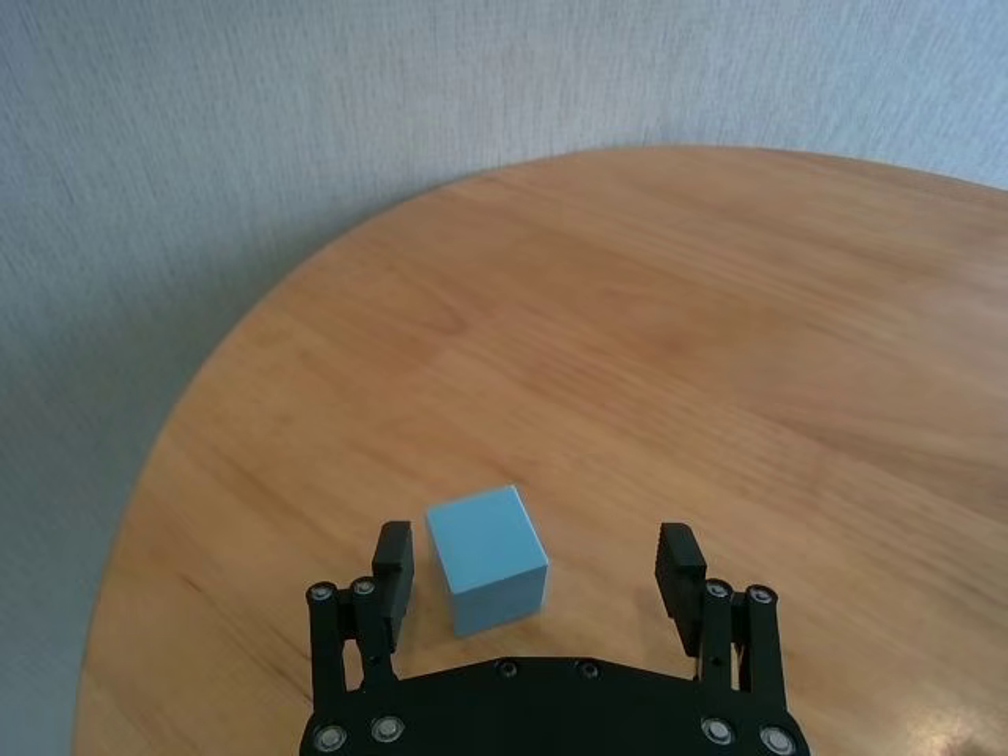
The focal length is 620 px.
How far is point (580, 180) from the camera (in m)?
0.422
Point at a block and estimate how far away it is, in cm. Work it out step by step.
Position in the image: (492, 558)
Opposite edges: (475, 495), (507, 621)
Apparent size = √((507 − 475)² + (621 − 495)²) = 130 px
True size ≈ 4.1 cm
Distance from the camera = focal length × true size ÷ apparent size = 620 × 4.1 ÷ 130 = 19.6 cm
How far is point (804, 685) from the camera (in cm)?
18.4
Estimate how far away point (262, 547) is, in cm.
21.6
